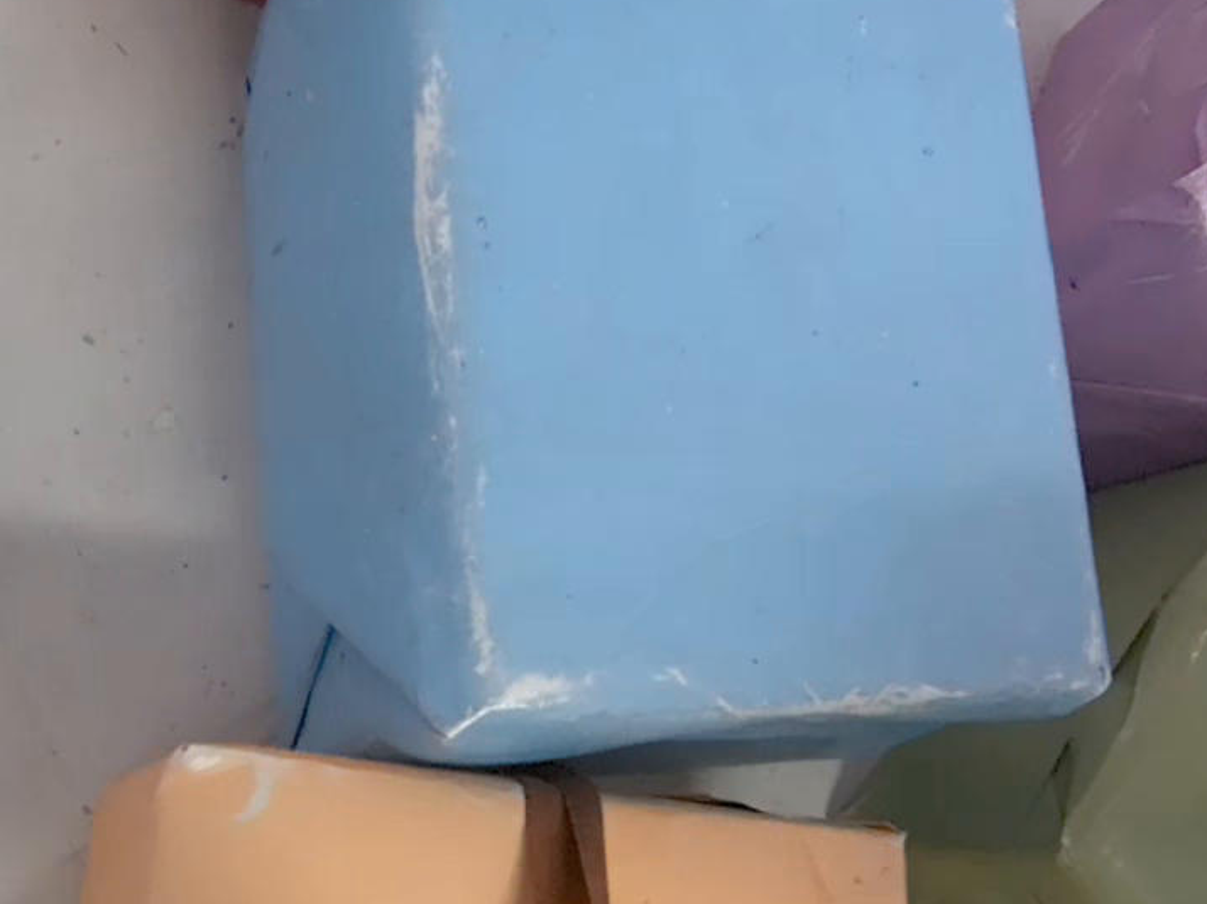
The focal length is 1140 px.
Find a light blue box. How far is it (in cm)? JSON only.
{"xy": [675, 485], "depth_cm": 16.6}
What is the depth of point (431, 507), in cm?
15.3
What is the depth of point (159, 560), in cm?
21.0
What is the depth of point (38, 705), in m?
0.198
